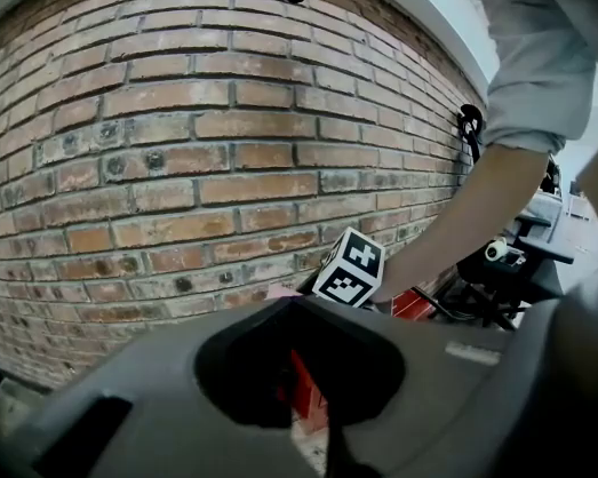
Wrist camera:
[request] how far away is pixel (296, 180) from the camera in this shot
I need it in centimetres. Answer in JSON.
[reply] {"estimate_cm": 33.2}
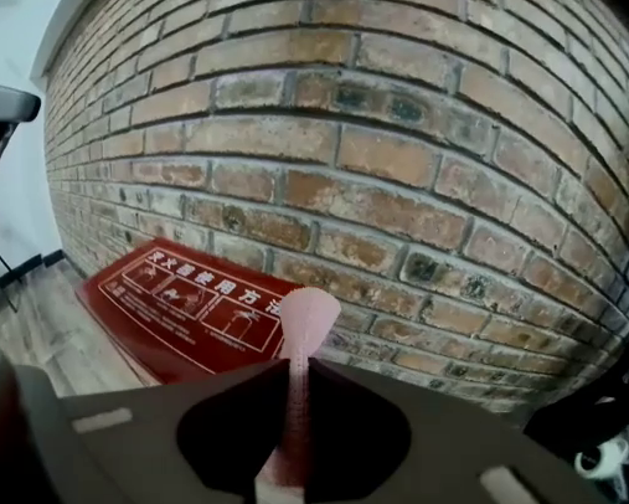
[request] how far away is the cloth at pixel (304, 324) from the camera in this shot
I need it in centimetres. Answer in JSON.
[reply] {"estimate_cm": 10.9}
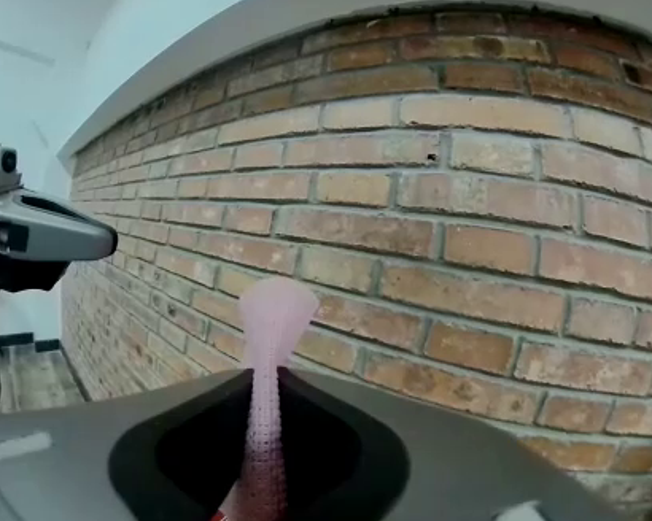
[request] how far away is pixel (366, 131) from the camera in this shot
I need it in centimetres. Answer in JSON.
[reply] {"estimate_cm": 32.9}
